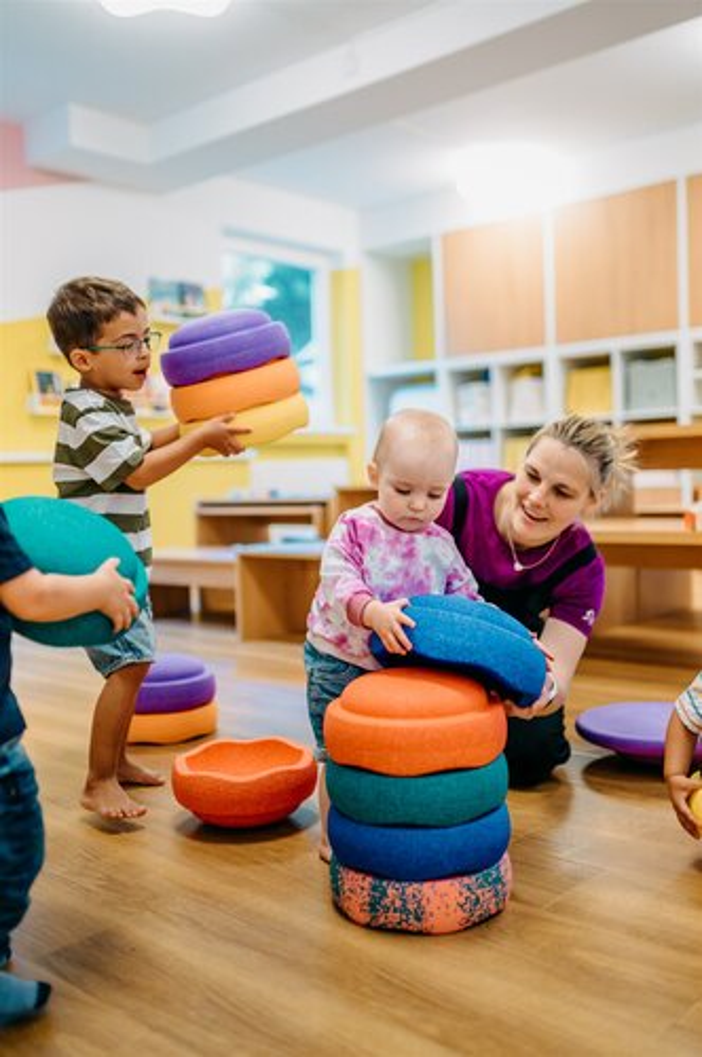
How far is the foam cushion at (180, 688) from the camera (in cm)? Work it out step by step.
Endpoints: (139, 691), (216, 690)
Real size ≈ 19.4 cm
Size in the image = √((216 - 139)² + (691 - 690)²) = 77 px
Focal length ≈ 1000 px
Depth = focal length × real size / size in the image = 1000 × 19.4 / 77 = 251.9 cm
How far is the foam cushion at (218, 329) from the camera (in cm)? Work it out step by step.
Endpoints: (168, 341), (269, 315)
Real size ≈ 21.3 cm
Size in the image = √((269 - 168)² + (341 - 315)²) = 104 px
Depth = focal length × real size / size in the image = 1000 × 21.3 / 104 = 204.8 cm
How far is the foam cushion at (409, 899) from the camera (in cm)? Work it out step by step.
Endpoints: (331, 898), (510, 892)
Real size ≈ 24.9 cm
Size in the image = √((510 - 331)² + (898 - 892)²) = 179 px
Depth = focal length × real size / size in the image = 1000 × 24.9 / 179 = 139.1 cm
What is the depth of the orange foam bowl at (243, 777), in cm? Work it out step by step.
Endpoints: (171, 786), (316, 779)
Real size ≈ 26.3 cm
Size in the image = √((316 - 171)² + (786 - 779)²) = 145 px
Depth = focal length × real size / size in the image = 1000 × 26.3 / 145 = 181.4 cm
